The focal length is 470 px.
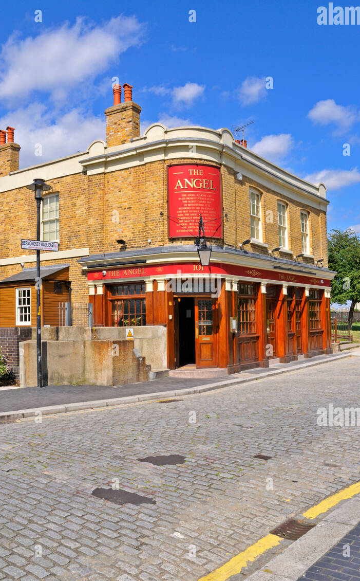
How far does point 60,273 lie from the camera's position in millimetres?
19540

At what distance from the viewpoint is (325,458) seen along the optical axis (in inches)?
251

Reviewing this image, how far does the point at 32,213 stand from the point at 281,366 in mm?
12864

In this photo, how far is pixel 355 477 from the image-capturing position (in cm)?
553

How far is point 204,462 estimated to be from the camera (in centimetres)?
625

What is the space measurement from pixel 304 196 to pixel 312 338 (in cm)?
715

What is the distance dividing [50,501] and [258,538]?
7.27 feet

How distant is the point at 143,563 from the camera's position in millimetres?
3602

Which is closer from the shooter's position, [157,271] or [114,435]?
[114,435]

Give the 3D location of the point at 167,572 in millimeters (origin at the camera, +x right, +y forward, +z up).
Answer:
(-97, 3482, -2124)

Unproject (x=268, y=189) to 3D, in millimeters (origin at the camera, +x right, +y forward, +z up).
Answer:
(3829, 20438, 4343)

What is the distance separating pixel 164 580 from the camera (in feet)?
11.0

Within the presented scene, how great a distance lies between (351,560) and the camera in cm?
347

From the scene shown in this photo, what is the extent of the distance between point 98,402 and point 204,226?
7.83 meters

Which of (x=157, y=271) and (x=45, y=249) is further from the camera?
(x=157, y=271)

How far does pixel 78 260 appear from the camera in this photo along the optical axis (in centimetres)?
1902

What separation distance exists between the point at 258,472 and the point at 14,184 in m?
20.1

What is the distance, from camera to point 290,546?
3755 mm

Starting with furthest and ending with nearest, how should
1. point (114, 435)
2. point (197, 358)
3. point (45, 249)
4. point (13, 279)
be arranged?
1. point (13, 279)
2. point (197, 358)
3. point (45, 249)
4. point (114, 435)

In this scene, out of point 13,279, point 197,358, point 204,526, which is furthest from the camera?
point 13,279

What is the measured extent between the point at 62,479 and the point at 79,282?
1439cm

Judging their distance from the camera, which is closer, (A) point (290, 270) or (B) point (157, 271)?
(B) point (157, 271)

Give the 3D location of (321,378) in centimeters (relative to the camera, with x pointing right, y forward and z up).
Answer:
(466, 1524, -289)
